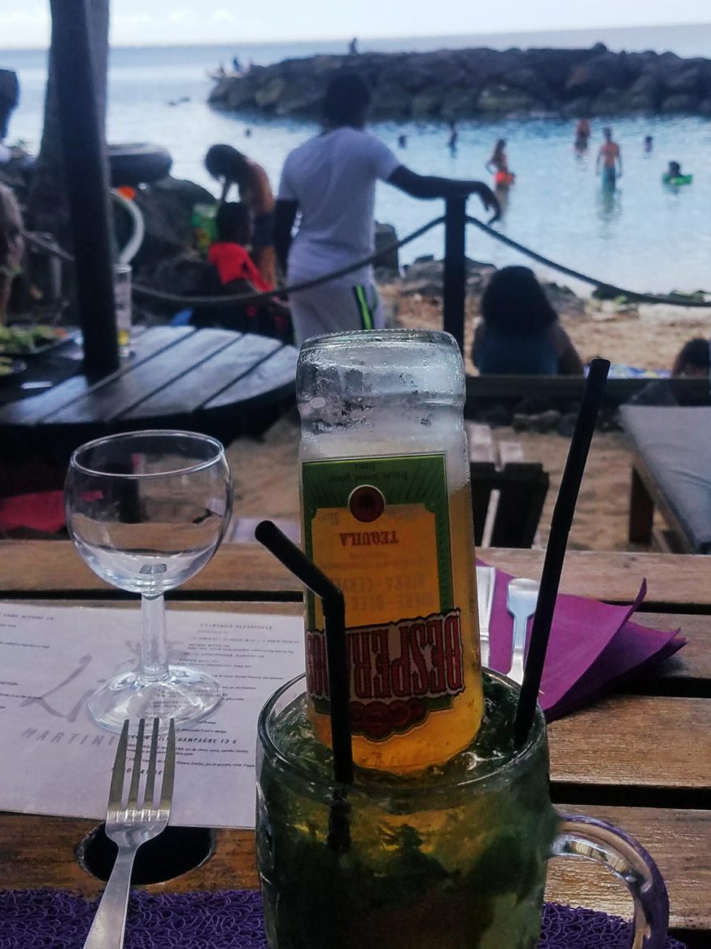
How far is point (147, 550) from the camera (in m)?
0.636
